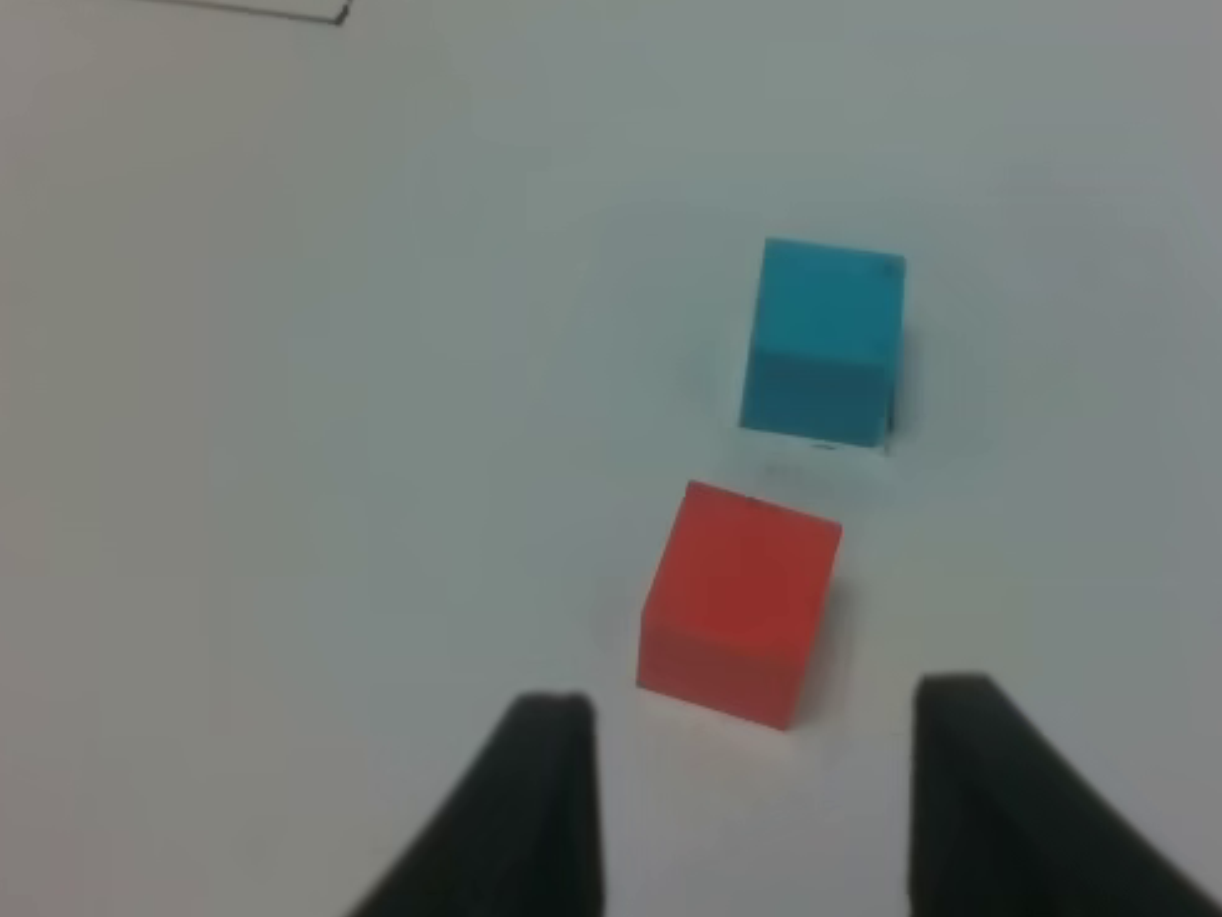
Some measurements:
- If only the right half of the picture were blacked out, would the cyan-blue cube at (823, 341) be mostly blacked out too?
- yes
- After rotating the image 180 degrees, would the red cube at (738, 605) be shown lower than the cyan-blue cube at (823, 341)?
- no
